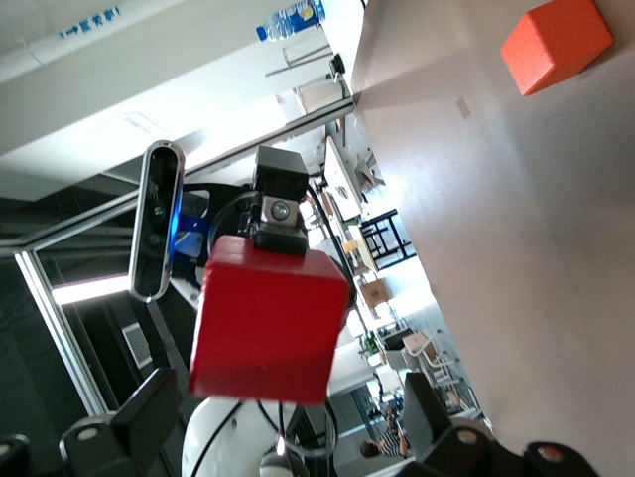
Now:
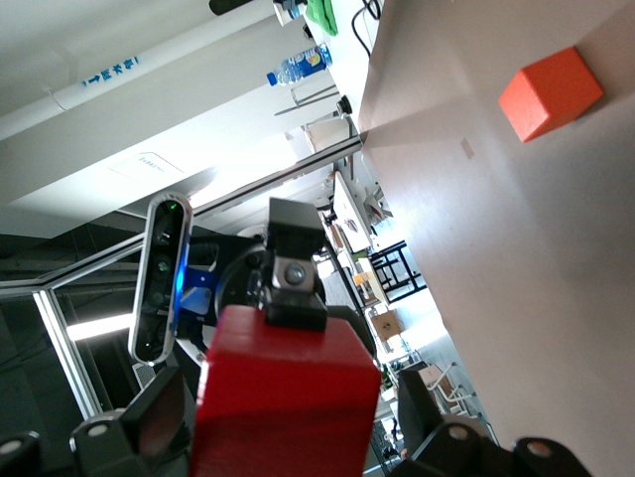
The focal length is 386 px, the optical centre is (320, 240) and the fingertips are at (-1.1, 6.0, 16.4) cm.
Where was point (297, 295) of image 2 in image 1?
[281, 228]
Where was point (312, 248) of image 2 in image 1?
[296, 190]
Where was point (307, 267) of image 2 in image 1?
[291, 205]
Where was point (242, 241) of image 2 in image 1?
[232, 190]
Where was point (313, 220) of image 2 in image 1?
[298, 166]
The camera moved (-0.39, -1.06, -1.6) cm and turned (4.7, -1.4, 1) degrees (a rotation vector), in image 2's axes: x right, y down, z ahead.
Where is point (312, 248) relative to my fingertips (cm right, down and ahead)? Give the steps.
Match in image 1: (296, 190)
Lens distortion: small
With the camera's turn undone = (296, 190) rotated by (-4.7, 1.4, -1) degrees = (305, 222)
Disparity in y = 222 - 248 = -26 px
Pixels from centre = 222 - 240 = -18 px
Depth = (focal length * move down - pixels from centre * move ahead) / disparity = (386 * (-1.06) - (-18) * (-1.6)) / (-26) = (-409.16 - 28.8) / (-26) = -437.96 / (-26) = 16.8 cm
Right of the camera = (x - centre x) * depth / focal length = (312 - 320) * 16.8 / 386 = -0.3 cm
Down from the camera = (y - centre y) * depth / focal length = (248 - 240) * 16.8 / 386 = 0.3 cm
Offset = (right, down, depth) - fingertips = (-0.3, 0.3, 16.8) - (-1.1, 6.0, 16.4) = (0.8, -5.7, 0.4) cm
Between the fingers? no
